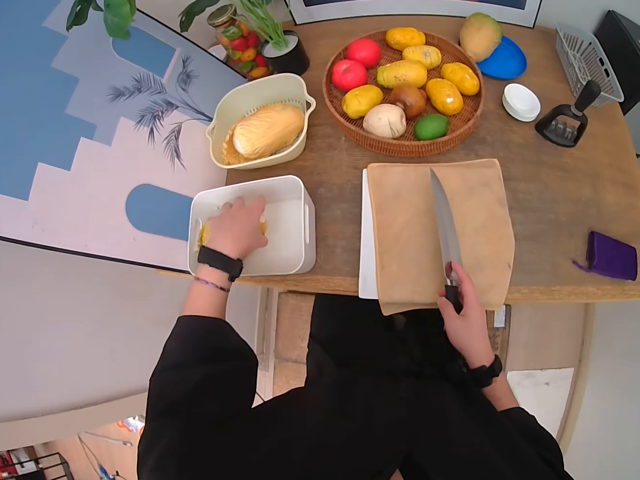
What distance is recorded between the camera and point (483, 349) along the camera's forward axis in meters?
0.36

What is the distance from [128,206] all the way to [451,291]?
23.00 inches

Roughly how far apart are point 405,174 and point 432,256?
16.1 cm

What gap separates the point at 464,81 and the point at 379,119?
215mm

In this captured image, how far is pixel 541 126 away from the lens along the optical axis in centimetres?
46.8

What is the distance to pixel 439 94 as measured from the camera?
495mm

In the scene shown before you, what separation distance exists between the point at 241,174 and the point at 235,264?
32.6cm

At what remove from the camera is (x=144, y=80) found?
1.518ft

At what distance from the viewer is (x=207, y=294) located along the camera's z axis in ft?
1.24

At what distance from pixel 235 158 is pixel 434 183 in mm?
412

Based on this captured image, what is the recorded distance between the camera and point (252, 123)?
55.4cm

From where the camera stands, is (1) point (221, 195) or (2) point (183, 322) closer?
(2) point (183, 322)

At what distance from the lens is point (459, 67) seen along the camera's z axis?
497mm

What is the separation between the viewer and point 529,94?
46.4cm

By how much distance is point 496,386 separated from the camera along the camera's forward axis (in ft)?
1.09

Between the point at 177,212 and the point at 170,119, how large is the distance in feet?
0.68

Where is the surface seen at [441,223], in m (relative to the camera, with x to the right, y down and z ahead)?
(0.202, -0.029, 0.459)

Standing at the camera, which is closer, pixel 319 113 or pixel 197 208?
pixel 197 208

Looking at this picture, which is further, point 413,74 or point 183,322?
point 413,74

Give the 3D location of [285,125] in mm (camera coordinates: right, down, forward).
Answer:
(-71, -237, 572)

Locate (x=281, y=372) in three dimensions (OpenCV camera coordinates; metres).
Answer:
(-0.180, 0.609, 1.251)
